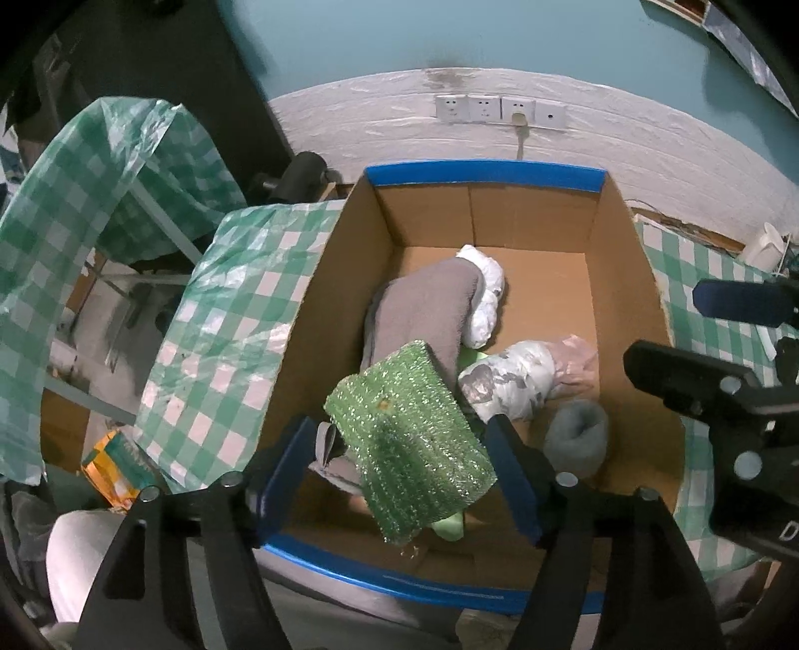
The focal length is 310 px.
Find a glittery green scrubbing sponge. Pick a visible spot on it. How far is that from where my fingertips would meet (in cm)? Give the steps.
Where the fingertips would meet: pixel (397, 416), depth ≈ 13.1 cm
Glittery green scrubbing sponge: pixel (420, 459), depth ≈ 15.8 cm
Ahead = object depth − fingertip depth = 15.8 − 13.1 = 2.7 cm
Right of the fingertips ≈ 1.2 cm
Down from the fingertips ≈ 3.2 cm
Distance = √(ahead² + right² + down²) = √(2.7² + 1.2² + 3.2²) = 4.4 cm
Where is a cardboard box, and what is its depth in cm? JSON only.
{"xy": [559, 229], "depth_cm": 25.9}
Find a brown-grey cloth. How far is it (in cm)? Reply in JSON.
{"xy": [425, 305], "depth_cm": 22.8}
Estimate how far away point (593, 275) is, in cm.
25.5
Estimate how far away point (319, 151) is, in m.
0.835
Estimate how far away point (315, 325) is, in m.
0.206
